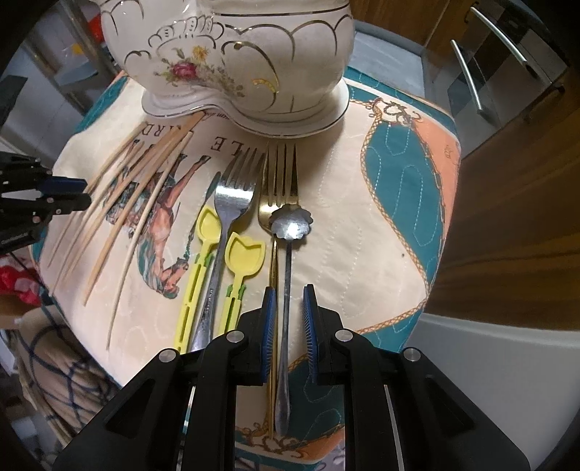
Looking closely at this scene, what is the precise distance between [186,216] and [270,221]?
0.202ft

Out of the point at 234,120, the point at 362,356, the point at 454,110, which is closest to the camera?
the point at 362,356

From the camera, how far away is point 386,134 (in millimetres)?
161

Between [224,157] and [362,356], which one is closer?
[362,356]

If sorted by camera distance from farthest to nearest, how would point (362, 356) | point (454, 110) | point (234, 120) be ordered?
point (454, 110)
point (234, 120)
point (362, 356)

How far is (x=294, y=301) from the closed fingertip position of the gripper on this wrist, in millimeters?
9

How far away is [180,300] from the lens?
0.448 ft

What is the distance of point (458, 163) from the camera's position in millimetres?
165

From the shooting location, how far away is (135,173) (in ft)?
0.493

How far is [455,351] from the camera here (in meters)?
0.207

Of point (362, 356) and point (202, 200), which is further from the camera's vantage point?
point (202, 200)

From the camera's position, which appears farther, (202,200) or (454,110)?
(454,110)

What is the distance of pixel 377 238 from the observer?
0.478 feet

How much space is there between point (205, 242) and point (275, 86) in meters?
0.103

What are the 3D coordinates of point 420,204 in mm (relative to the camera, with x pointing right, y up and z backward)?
(101, 27, -151)

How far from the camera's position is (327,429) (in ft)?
0.393

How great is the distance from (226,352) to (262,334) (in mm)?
17

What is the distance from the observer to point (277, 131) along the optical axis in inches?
5.33

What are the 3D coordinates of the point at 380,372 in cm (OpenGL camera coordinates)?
(2.9, -4.3, -5.8)

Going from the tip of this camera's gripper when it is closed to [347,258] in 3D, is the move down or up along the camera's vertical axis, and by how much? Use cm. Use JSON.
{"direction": "up", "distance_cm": 2.4}

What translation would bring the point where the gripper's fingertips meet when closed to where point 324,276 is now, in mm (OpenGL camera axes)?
(21, 12, -11)

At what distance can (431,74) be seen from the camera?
0.715 metres

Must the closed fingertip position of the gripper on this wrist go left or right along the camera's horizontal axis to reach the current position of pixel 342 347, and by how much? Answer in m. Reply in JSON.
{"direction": "right", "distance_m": 0.018}

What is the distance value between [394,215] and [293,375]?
132 millimetres

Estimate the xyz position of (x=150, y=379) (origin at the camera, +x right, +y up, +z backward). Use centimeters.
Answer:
(-4.6, -4.6, -5.1)

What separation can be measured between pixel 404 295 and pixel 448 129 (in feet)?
0.575

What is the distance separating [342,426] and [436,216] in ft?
0.587
